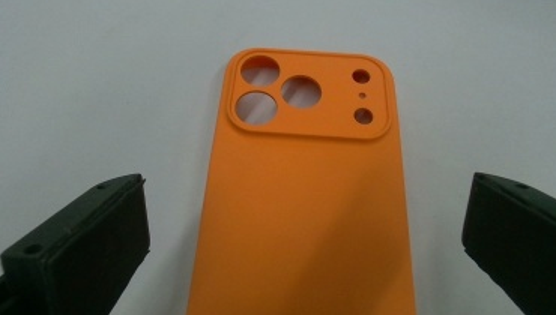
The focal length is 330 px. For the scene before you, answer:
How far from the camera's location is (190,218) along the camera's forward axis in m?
0.129

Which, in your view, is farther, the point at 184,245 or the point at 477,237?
the point at 184,245

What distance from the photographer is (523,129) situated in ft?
0.495

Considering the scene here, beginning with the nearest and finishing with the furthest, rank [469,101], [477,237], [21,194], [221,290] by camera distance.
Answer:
1. [477,237]
2. [221,290]
3. [21,194]
4. [469,101]

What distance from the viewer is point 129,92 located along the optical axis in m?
0.153

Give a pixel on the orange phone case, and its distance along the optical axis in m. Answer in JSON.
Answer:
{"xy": [305, 210], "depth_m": 0.120}

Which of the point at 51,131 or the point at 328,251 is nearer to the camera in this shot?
the point at 328,251

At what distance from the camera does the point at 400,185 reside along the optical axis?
0.126 m

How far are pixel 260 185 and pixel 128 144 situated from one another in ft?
0.210

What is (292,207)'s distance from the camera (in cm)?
12.1

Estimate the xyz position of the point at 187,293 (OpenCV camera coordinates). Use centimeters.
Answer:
(-3.3, 5.0, 11.8)

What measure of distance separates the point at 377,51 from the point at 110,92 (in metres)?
0.133

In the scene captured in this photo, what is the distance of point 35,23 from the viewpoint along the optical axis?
16.9cm

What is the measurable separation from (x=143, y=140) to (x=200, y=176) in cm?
3.2

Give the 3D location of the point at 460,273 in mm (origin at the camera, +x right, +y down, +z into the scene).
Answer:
(69, 44, 124)

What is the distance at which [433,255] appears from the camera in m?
0.126

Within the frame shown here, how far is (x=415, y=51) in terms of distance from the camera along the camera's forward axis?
0.168m

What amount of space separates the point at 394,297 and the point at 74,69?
0.566 ft
